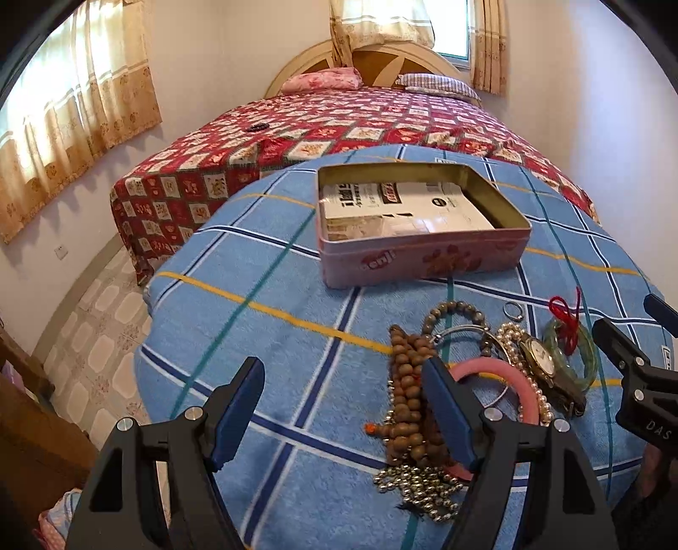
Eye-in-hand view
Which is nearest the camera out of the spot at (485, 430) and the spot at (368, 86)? The spot at (485, 430).
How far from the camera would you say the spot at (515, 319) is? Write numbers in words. Eighteen centimetres.
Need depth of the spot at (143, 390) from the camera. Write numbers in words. Fourteen centimetres.
